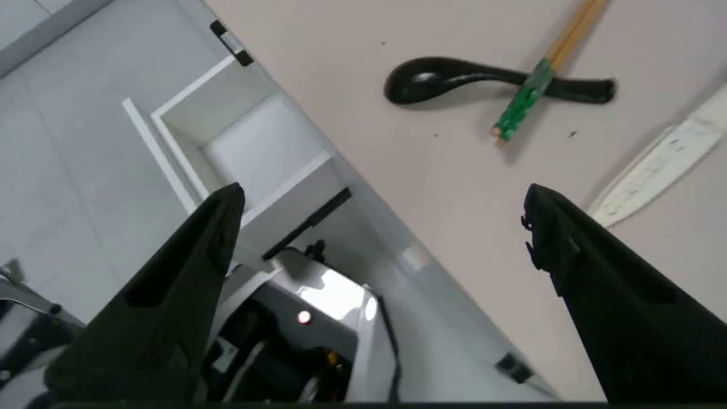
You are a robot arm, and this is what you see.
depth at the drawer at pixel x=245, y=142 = 79.5 cm
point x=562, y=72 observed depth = 28.2 cm
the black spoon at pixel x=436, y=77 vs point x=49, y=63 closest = the black spoon at pixel x=436, y=77
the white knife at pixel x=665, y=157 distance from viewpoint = 24.0 cm
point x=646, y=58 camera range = 27.4 cm
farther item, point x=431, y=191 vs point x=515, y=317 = point x=431, y=191
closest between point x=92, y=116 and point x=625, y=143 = point x=625, y=143
